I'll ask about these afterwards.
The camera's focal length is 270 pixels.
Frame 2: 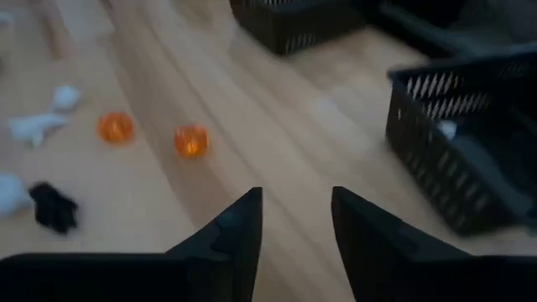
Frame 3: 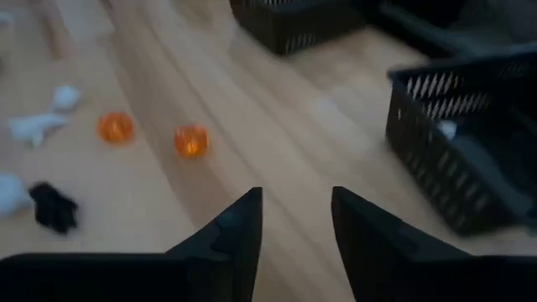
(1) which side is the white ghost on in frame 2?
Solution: left
